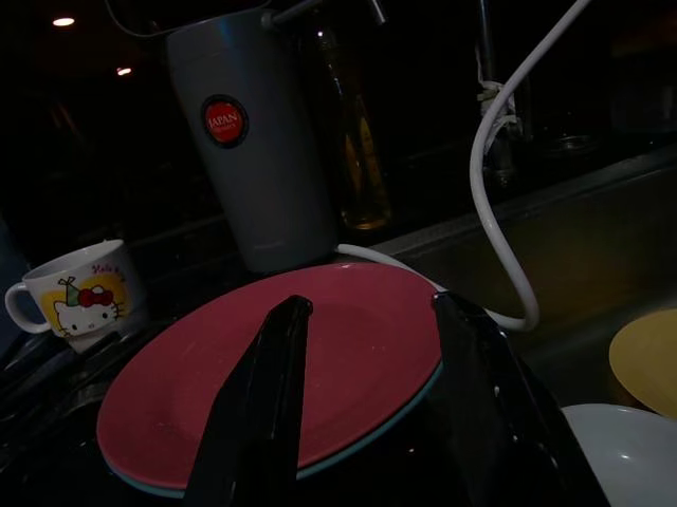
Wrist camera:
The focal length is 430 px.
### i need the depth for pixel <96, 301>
14.4 inches

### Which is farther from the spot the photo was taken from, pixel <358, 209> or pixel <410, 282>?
pixel <358, 209>

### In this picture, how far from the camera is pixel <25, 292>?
15.1 inches

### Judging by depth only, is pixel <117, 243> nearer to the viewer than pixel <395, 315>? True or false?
false

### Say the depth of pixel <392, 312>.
11.5 inches

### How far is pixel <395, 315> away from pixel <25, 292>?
13.0 inches

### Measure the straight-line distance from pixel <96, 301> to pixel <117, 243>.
2.6 inches

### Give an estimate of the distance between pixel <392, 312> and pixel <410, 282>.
1.0 inches

